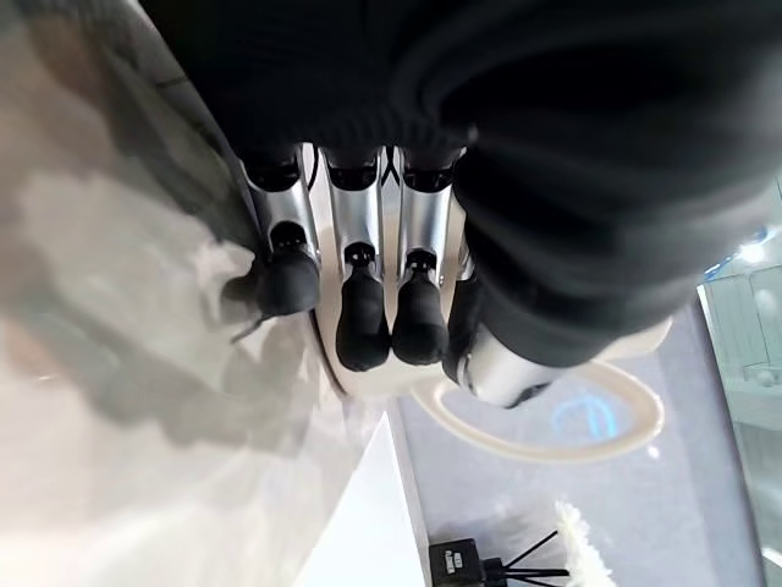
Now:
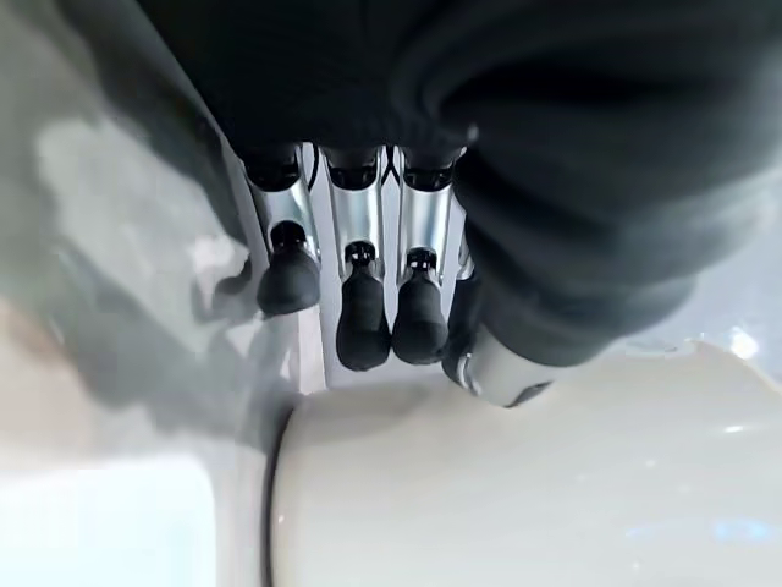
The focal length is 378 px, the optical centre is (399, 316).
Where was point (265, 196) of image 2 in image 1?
on the gripper
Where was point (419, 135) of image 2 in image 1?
on the gripper
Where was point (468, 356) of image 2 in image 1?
on the gripper
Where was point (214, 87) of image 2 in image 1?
on the gripper
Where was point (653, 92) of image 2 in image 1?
on the gripper
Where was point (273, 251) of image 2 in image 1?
on the gripper
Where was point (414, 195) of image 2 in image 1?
on the gripper
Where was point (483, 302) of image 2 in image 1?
on the gripper
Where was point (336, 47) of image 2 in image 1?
on the gripper
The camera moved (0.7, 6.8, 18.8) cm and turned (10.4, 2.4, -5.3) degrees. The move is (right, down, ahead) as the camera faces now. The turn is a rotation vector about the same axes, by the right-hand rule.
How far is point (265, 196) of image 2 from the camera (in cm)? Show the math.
Match in image 1: it moves with the camera, so can't triangulate
Depth ≈ 10.9 cm
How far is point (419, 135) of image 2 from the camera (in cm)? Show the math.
Match in image 1: it moves with the camera, so can't triangulate
Depth ≈ 7.6 cm
